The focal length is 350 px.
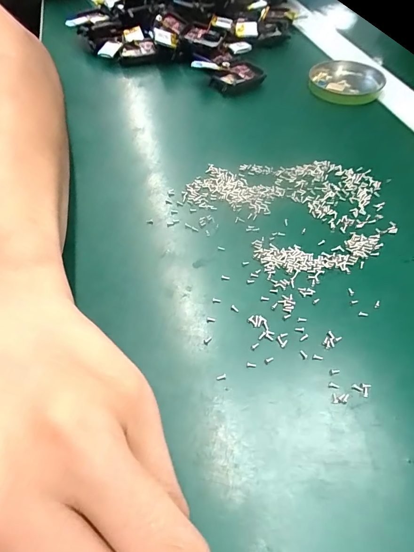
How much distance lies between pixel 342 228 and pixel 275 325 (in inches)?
3.19

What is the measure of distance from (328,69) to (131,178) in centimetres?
31.3

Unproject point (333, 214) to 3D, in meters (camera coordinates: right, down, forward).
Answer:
(0.081, -0.040, 0.221)

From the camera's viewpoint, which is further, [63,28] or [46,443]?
[63,28]

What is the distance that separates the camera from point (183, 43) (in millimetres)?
330

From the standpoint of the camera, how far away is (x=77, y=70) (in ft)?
1.336

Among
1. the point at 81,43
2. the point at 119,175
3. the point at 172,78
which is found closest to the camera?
the point at 172,78

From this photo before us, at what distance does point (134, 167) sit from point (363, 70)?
31.9 centimetres

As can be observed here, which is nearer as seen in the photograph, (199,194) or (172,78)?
(199,194)

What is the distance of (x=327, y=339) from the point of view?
0.170m

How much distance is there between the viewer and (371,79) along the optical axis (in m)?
0.328

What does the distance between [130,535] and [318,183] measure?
0.729 ft

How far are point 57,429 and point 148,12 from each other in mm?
432

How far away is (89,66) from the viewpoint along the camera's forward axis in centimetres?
38.1

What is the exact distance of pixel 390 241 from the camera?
207 millimetres

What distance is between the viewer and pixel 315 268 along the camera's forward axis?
19.6 centimetres

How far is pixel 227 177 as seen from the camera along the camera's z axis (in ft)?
0.795

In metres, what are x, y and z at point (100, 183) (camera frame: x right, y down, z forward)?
(-0.175, -0.152, 0.569)

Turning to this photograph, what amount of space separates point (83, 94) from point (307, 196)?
0.342 metres

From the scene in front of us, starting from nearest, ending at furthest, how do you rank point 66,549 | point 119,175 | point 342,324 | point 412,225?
point 66,549, point 342,324, point 412,225, point 119,175

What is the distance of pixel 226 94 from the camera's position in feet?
1.043

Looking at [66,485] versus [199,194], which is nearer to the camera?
[66,485]

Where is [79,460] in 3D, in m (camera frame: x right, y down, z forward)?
(-0.028, 0.041, 0.076)
